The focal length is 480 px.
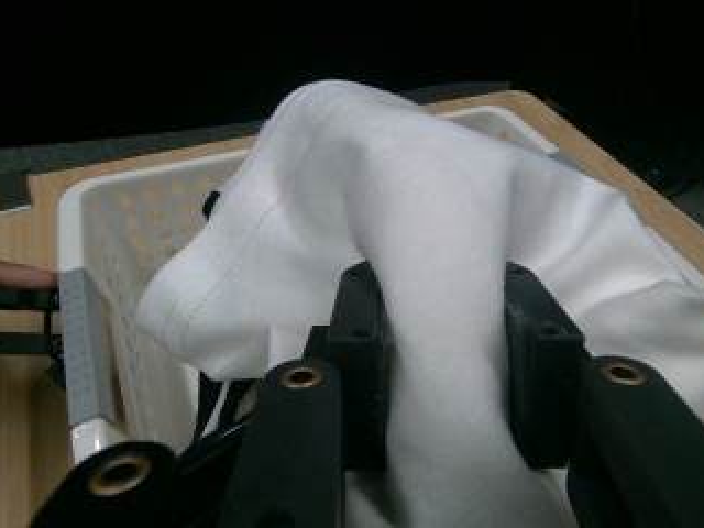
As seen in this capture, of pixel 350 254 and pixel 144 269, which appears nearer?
pixel 350 254

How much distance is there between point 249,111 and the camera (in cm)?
131.6

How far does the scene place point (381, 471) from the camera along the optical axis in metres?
0.077

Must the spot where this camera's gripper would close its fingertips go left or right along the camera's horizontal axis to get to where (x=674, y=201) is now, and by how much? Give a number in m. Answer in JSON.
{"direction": "right", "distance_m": 1.040}

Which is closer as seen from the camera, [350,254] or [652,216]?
[350,254]

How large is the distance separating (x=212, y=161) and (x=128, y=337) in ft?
0.355

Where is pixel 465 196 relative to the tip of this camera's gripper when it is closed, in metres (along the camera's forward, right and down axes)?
(-0.025, 0.003, -0.019)

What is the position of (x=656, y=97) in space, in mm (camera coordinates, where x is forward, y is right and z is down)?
(1316, 886, -485)

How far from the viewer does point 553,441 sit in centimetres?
7.2

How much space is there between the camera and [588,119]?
1547 millimetres

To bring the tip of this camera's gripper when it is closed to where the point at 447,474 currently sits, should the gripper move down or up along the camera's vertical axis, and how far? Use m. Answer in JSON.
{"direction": "down", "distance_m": 0.026}

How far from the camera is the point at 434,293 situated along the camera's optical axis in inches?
3.16

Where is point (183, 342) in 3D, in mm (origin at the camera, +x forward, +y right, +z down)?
(122, -41, 19)

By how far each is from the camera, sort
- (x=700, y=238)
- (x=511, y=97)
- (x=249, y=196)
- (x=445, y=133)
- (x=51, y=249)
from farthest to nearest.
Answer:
(x=511, y=97) → (x=700, y=238) → (x=51, y=249) → (x=249, y=196) → (x=445, y=133)

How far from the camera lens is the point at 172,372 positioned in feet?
0.937

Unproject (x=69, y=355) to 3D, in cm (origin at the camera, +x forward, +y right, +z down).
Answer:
(19.8, -11.1, 3.6)

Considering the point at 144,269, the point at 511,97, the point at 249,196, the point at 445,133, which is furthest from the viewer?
the point at 511,97

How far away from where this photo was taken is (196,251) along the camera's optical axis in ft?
0.437

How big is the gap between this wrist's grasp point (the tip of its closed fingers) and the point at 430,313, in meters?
0.032

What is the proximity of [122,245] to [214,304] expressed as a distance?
0.670 feet

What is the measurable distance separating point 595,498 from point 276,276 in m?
0.079

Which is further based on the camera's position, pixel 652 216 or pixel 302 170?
pixel 652 216

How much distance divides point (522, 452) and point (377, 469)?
2.3 centimetres

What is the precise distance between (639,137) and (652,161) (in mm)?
86

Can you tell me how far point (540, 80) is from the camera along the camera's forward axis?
165.6 cm

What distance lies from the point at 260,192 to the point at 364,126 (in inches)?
1.52

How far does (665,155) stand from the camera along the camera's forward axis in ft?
4.475
